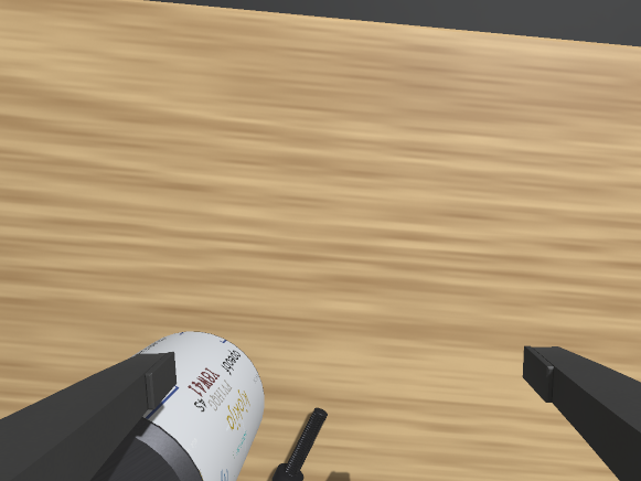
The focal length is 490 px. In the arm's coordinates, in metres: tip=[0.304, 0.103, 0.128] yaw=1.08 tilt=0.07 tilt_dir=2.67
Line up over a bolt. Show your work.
Bolt: at (291, 470)
Going straight down, the gripper lands at: (349, 303)
Offset right in the picture: about -0.031 m
Offset up in the picture: about -0.086 m
Picture right, in the arm's axes = (cos(yaw), sin(yaw)) = (cos(1.08), sin(1.08)) = (0.471, 0.882)
Picture up, in the arm's axes = (-sin(yaw), cos(yaw)) = (-0.882, 0.471)
Move = offset right * picture right + offset up * picture up = -0.031 * (0.471, 0.882) + (-0.086) * (-0.882, 0.471) = (0.061, -0.068) m
Target = tip + move = (0.304, 0.103) + (0.061, -0.068) = (0.365, 0.035) m
Distance to move = sqrt(0.061^2 + (-0.068)^2) = 0.091 m
Lined up before moving (within 0.02 m)? 0.091 >= 0.02, so no
